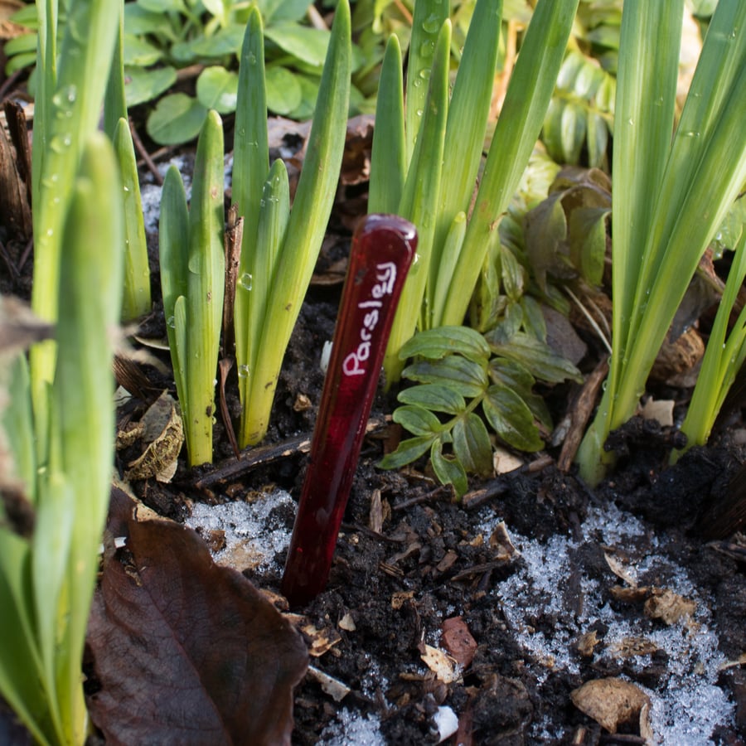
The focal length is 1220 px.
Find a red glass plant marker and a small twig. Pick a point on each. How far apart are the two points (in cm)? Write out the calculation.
Red glass plant marker: at (348, 397), depth ~ 31.2 cm
Small twig: at (581, 415), depth ~ 44.1 cm
Gap across the image ~ 8.2 cm
Depth gap = 44.1 - 31.2 = 12.9 cm
Total distance = sqrt(gap across the image**2 + depth gap**2) = sqrt(8.2**2 + 12.9**2) = 15.3 cm
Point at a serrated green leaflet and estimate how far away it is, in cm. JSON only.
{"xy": [447, 344], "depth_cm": 41.4}
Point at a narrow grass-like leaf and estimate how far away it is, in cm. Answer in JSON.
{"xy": [204, 290], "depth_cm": 36.2}
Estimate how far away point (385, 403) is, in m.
0.437
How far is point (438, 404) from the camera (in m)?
0.405
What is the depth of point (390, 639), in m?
0.358
